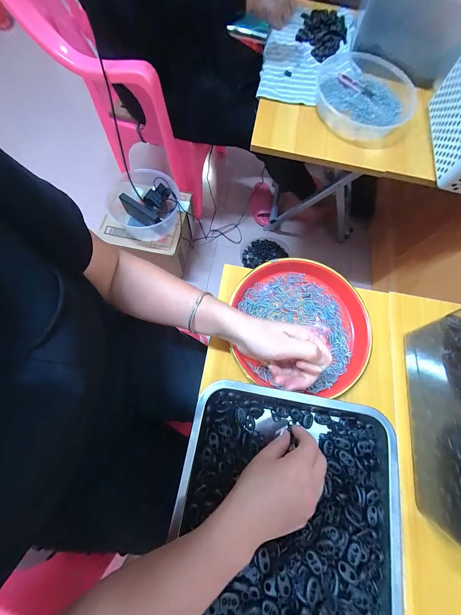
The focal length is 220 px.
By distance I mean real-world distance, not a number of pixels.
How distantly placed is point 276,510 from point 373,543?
166 millimetres

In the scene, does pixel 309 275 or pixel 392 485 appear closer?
pixel 392 485

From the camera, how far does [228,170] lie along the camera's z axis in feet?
4.506

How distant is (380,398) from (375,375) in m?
0.041

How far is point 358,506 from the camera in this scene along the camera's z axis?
0.284 meters

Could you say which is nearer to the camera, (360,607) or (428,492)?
(360,607)

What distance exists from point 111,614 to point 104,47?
1.284 metres

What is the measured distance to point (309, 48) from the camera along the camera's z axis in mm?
741

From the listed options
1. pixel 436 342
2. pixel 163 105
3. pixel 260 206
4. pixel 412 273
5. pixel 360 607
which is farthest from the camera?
pixel 260 206

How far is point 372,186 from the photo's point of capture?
44.00 inches

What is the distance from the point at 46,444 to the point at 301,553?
31.6 centimetres

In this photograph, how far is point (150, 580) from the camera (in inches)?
8.08

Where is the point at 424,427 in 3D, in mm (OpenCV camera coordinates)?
(275, 170, 317)

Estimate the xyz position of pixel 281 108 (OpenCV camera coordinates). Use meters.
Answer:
(0.164, -0.637, 0.717)

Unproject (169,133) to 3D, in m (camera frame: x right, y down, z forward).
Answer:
(-0.202, -0.575, 0.738)

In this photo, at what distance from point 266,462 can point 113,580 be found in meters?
0.183

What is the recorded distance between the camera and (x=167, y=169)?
2.847 ft

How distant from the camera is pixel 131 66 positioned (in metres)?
0.578

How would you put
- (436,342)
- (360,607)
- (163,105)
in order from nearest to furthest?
(360,607) < (436,342) < (163,105)

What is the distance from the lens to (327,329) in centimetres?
37.4

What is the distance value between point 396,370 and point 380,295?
0.140 meters

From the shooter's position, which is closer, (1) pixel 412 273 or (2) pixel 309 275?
(2) pixel 309 275

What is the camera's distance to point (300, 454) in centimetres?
24.4
